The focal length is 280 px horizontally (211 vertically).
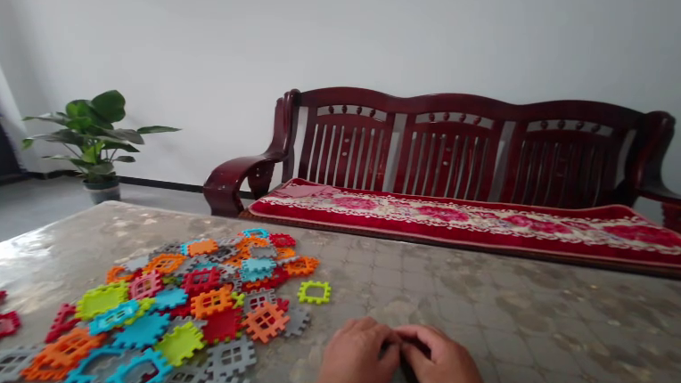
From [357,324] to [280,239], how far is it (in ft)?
0.985

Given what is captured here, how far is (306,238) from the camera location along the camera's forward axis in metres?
0.668

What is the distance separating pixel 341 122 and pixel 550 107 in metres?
0.954

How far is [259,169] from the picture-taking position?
1.209 meters

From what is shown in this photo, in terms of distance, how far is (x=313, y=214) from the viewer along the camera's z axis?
101.5 centimetres

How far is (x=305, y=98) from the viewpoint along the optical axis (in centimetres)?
139.1

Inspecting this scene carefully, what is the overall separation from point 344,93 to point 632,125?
1.298m

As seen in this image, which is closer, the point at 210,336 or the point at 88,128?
the point at 210,336

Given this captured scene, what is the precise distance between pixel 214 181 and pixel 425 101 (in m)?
1.040

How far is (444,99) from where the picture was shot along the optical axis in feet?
4.189

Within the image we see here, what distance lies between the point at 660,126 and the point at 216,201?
180.0 cm

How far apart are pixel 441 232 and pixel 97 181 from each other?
1.982m

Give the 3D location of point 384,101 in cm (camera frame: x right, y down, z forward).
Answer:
(21.3, -58.9, 132.6)

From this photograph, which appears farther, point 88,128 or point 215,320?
point 88,128

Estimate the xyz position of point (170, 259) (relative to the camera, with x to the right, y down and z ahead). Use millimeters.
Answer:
(-309, 162, 526)

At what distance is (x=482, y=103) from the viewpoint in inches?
49.83

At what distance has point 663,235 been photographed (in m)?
1.083

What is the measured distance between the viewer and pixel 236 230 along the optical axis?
0.690m

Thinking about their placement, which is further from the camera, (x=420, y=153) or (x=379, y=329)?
(x=420, y=153)

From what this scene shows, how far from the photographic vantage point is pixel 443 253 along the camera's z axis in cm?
64.1

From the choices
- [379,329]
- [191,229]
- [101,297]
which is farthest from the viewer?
[191,229]

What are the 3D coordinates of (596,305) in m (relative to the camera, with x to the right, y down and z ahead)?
(0.447, 0.263, 0.519)

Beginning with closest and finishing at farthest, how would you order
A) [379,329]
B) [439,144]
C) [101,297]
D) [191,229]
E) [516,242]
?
[379,329] → [101,297] → [191,229] → [516,242] → [439,144]
